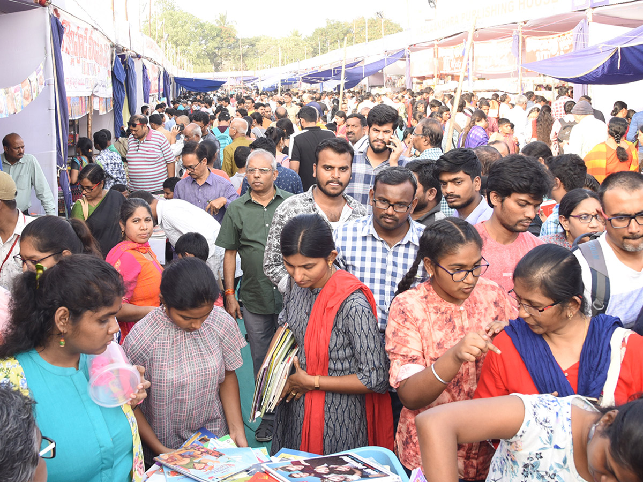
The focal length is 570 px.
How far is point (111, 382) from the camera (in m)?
1.945
